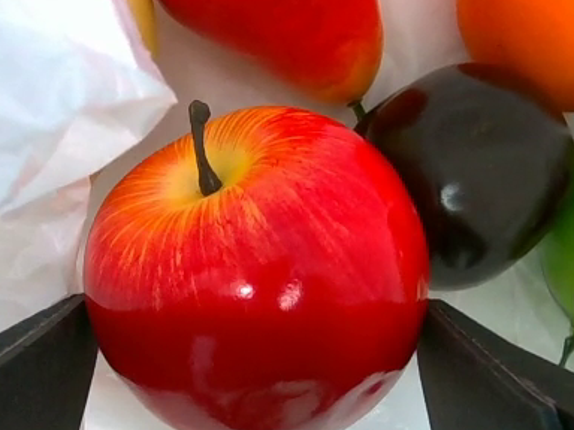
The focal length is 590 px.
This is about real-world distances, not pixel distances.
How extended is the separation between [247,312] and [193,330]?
1.1 centimetres

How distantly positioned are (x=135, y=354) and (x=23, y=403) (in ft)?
0.076

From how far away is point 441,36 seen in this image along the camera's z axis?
21.0 centimetres

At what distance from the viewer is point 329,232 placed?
11.4 cm

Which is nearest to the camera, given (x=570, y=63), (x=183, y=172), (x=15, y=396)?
(x=15, y=396)

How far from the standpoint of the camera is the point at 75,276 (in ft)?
0.644

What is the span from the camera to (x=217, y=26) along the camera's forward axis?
17.2 cm

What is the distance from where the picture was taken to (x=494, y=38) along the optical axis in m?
0.181

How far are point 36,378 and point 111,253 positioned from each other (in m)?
0.029

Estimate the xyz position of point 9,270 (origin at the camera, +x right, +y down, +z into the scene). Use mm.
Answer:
(-93, 19, 193)

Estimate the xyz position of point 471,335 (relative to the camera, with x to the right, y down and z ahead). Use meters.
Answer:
(0.036, 0.023, 0.113)

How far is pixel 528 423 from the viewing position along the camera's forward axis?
8.2cm

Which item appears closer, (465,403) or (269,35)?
(465,403)

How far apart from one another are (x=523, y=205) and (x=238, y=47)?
0.094 meters

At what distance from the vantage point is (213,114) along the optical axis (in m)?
0.203

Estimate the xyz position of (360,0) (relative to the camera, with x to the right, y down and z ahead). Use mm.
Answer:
(21, -61, 170)

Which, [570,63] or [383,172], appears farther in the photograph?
[570,63]

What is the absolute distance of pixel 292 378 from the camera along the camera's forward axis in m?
0.112

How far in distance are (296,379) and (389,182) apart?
4.7cm

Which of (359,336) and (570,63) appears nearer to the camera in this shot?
(359,336)

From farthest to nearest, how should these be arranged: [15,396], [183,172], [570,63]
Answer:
[570,63]
[183,172]
[15,396]

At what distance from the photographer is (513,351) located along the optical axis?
0.104 m

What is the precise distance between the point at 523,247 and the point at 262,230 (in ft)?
0.281
